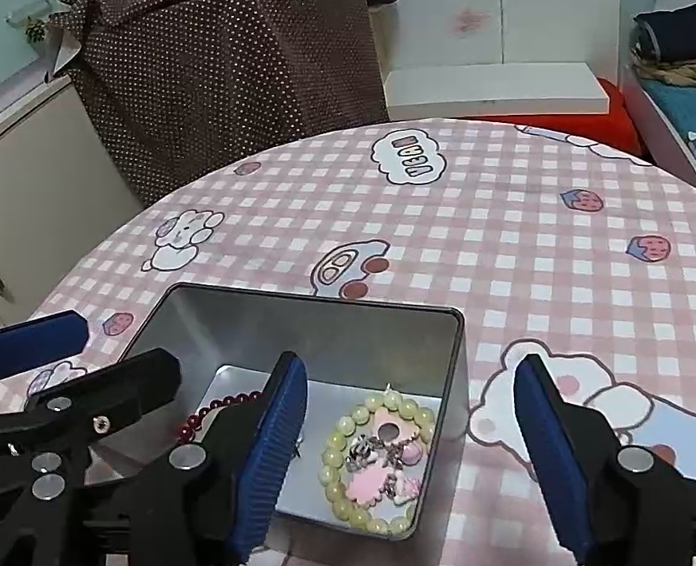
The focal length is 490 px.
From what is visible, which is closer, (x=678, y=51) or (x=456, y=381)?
(x=456, y=381)

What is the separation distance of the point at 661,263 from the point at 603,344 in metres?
0.080

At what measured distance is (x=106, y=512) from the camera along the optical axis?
0.237 feet

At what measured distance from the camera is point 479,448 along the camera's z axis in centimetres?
21.1

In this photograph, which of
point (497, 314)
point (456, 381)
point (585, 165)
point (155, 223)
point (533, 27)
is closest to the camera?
point (456, 381)

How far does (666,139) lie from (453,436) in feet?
3.653

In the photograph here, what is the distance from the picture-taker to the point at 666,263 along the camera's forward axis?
0.853 feet

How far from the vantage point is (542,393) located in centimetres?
9.9

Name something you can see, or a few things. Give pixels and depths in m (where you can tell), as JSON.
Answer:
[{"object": "open silver tin", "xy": [311, 328], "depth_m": 0.222}, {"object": "cream bead bracelet", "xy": [338, 444]}]

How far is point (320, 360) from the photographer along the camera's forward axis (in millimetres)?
240

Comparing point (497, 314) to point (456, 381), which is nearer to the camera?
point (456, 381)

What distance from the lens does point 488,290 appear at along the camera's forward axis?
0.919 ft

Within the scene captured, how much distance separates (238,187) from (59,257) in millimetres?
642

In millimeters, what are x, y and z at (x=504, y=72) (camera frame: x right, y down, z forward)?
(454, -619, 1303)

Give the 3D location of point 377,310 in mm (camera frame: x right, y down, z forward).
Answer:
(12, 11, 199)

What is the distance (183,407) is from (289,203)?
20.3 centimetres

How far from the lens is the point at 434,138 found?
0.426 metres

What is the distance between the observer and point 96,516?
0.071 meters
